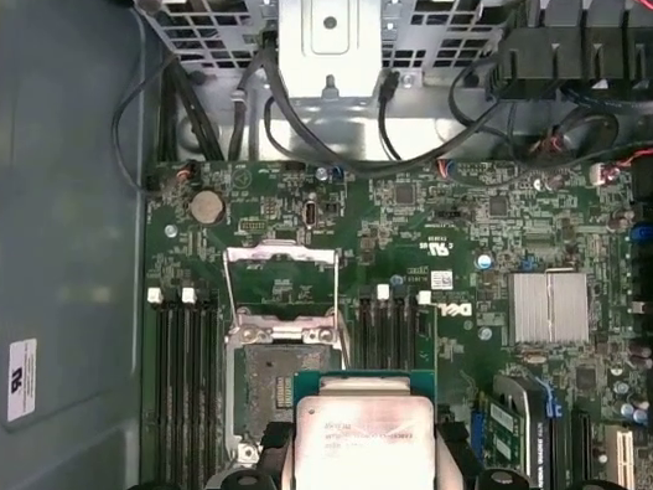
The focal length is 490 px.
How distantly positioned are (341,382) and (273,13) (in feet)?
0.635

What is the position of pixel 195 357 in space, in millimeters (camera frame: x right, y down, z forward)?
(-80, 69, 300)

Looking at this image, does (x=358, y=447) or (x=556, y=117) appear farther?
(x=556, y=117)

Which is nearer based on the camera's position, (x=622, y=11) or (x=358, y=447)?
(x=358, y=447)

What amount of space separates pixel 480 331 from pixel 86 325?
8.65 inches

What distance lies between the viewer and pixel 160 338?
0.991 ft

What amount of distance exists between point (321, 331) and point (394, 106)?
15.4cm

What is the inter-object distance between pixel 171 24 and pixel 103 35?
0.036 meters

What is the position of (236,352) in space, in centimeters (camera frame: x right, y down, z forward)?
(-5.5, 6.6, 30.0)

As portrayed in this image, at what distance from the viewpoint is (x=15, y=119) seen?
189mm

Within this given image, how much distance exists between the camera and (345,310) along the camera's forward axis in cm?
30.2

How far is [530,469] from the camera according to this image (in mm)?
223

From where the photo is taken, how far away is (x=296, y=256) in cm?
26.1

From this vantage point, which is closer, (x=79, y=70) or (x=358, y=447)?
(x=358, y=447)

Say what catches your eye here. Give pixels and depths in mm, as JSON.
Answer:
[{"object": "cpu", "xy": [362, 476], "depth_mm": 149}]

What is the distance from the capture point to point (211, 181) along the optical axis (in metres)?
0.312

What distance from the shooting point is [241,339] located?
29.7 centimetres

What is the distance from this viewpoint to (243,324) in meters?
0.295
